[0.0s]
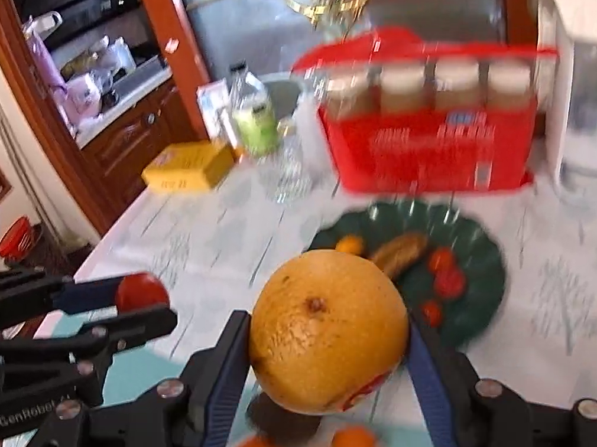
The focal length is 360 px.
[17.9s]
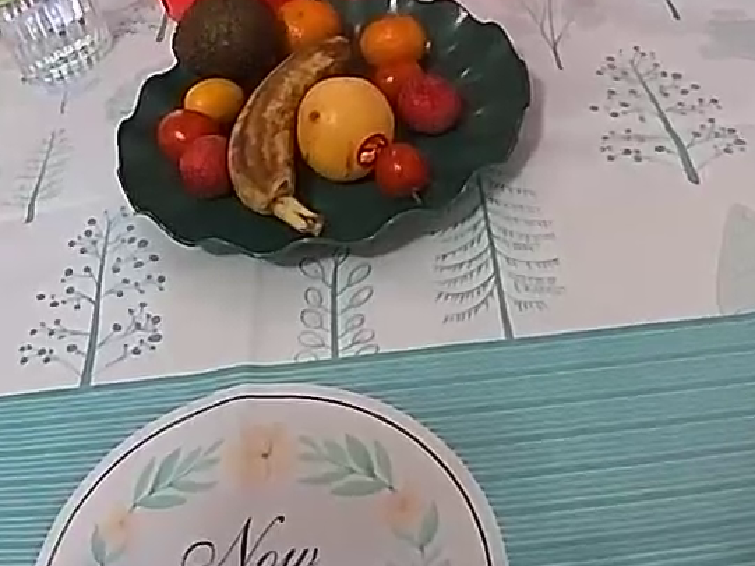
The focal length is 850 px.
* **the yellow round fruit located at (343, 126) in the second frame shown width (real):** 50 mm
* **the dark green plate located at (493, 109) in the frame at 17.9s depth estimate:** 456 mm
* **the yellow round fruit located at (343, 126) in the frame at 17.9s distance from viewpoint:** 422 mm
